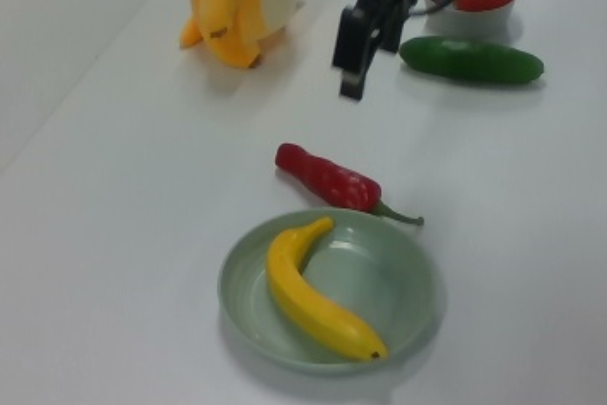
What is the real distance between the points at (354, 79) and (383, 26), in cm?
5.4
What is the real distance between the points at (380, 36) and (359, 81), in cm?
4.7
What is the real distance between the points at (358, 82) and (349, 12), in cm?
8.0
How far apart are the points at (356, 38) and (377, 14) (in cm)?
3.0
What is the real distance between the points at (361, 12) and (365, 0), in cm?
2.4
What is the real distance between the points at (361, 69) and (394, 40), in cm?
11.7
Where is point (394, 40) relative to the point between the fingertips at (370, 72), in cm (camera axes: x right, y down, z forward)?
2.6, -3.2, 2.0
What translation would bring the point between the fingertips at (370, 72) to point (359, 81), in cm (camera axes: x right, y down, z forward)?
-1.6, 0.9, -5.3
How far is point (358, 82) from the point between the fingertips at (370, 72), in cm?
5.7
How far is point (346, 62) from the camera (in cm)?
91.0
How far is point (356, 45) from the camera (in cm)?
89.3
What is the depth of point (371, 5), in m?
0.903
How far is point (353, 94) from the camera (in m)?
0.942
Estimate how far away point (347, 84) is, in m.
0.939
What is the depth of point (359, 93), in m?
0.946
